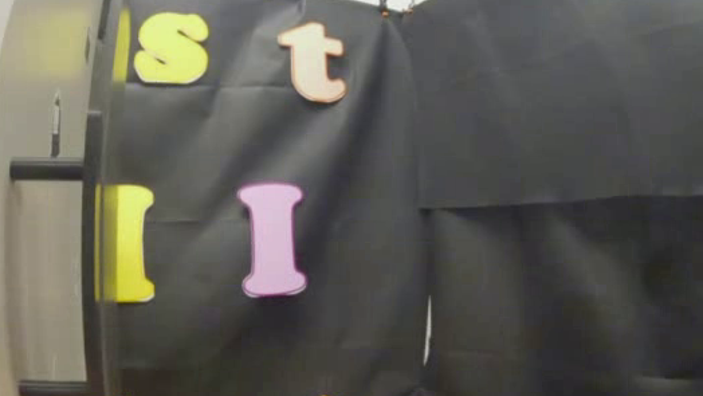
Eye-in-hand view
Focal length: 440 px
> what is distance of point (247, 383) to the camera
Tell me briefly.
Estimated at 94.6 cm.
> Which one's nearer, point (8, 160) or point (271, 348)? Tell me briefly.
The nearer one is point (8, 160).
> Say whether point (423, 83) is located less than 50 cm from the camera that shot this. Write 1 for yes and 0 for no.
0
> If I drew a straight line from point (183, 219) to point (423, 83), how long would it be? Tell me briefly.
roughly 76.2 cm
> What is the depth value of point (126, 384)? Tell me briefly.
Maybe 82.1 cm.
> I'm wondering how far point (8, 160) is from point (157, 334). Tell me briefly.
91.4 cm or so.
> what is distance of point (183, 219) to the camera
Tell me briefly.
Roughly 94.5 cm.
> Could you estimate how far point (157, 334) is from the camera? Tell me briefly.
I'd say 87.4 cm.
